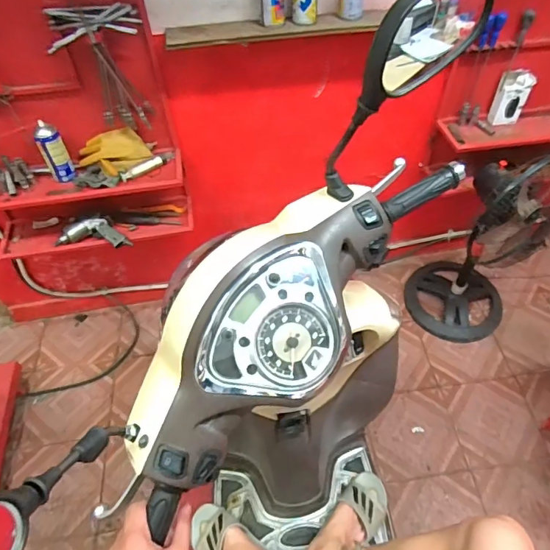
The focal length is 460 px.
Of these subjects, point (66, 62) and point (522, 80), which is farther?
point (522, 80)

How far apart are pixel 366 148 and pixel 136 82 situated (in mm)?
780

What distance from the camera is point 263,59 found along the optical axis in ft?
4.292

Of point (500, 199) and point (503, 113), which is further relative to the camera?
point (503, 113)

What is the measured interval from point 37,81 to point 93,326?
3.292 ft

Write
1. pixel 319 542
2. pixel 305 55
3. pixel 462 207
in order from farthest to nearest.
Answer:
pixel 462 207, pixel 305 55, pixel 319 542

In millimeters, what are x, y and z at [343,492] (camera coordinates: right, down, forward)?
(163, 513, 1083)

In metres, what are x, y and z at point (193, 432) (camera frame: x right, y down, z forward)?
(-0.087, 0.169, 0.500)

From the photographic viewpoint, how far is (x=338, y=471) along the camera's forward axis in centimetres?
112.0

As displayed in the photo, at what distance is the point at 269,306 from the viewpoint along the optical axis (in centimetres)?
53.3

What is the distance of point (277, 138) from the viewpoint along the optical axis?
4.902 ft

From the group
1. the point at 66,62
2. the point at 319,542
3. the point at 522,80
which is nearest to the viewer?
the point at 319,542

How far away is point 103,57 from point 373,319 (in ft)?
3.005

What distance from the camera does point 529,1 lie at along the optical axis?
1308 millimetres

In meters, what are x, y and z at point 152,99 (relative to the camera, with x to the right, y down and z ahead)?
(-0.351, -0.505, 1.319)

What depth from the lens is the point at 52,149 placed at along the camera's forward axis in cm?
129.5

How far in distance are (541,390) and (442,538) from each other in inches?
48.06

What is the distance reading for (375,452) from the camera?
153.8 centimetres

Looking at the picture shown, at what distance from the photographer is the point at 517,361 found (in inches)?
67.71

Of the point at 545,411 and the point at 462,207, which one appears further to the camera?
the point at 462,207

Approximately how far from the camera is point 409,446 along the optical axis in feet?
5.105

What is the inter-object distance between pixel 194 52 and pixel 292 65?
0.284 meters

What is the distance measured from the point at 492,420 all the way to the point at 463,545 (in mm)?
1056
